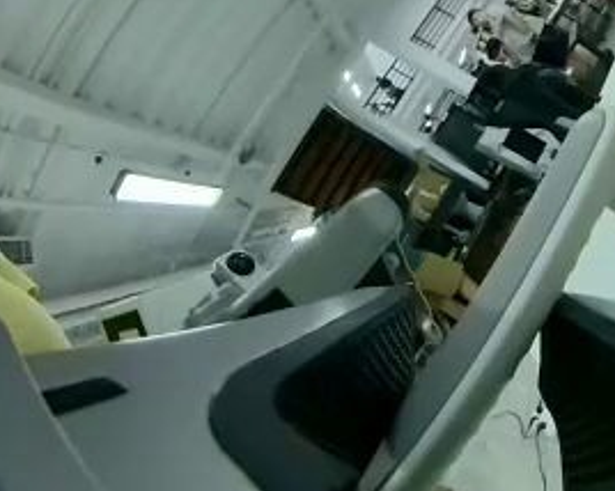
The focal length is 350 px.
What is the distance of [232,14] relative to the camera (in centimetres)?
240.7

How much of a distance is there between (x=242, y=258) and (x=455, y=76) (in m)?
4.012

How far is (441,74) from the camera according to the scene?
3462mm

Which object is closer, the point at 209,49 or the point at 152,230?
the point at 209,49

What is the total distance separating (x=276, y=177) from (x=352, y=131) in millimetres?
1279

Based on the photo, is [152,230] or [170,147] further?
[152,230]

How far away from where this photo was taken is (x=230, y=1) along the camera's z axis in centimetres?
227.9

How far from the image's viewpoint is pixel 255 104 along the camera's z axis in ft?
11.542

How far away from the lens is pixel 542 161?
9.242ft

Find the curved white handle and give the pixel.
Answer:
[524, 274]

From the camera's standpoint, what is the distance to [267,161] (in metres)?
4.194

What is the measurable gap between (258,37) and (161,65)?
92.9 centimetres

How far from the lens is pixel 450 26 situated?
11.873 ft

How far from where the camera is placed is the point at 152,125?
104.29 inches

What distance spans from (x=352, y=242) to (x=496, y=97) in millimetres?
1607

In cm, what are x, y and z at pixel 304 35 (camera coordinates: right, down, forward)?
(-17.7, -205.9, 324.5)

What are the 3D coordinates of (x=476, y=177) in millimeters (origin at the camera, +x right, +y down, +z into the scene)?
(1839, -693, 3565)
